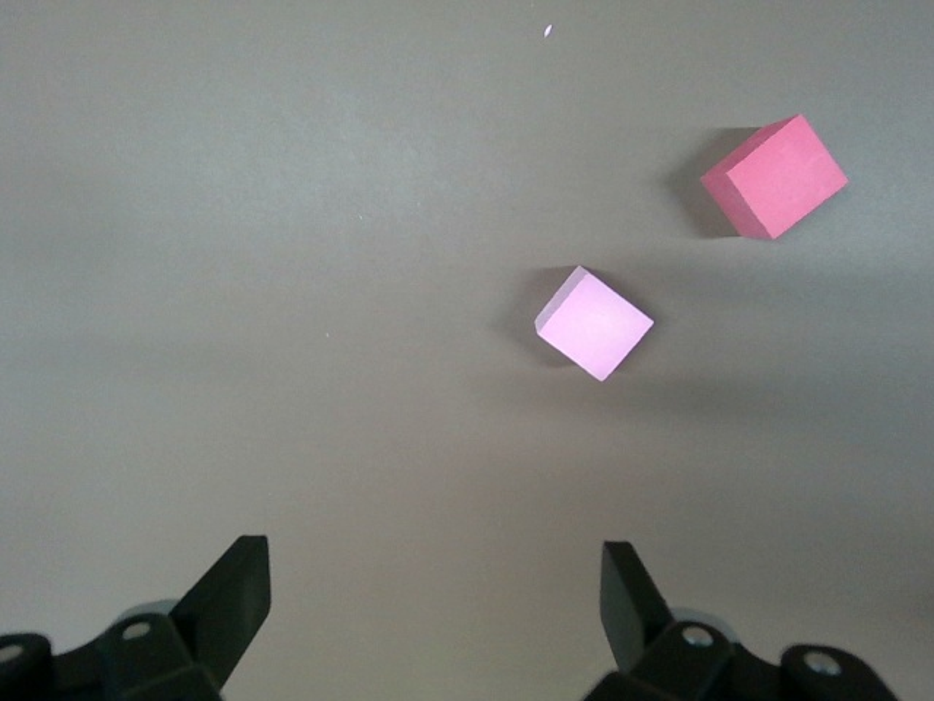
Approach-axis distance from fingertips to the pink cube near x=777, y=178, please.
(a) 96.9 centimetres
(b) 24.2 centimetres
(c) 48.4 centimetres
(d) 194.0 centimetres

b

In order to align with the pink block near x=588, y=322, should the arm translate left or right?
(a) right
(b) left

a

How much further along its pointing direction must the tool tip go to reach the level of the pink block near x=588, y=322?
(a) 54.5 centimetres
(b) 26.8 centimetres

b

Please state the horizontal and vertical adjustment that aligns the gripper's axis with the pink cube near x=777, y=178.
(a) right by 22.2 centimetres / down by 16.5 centimetres
(b) left by 22.2 centimetres / up by 16.5 centimetres
(c) right by 22.2 centimetres / up by 16.5 centimetres
(d) left by 22.2 centimetres / down by 16.5 centimetres

c

Up or down in my own frame, to aim at the pink block near x=588, y=322?
(a) up
(b) down

a

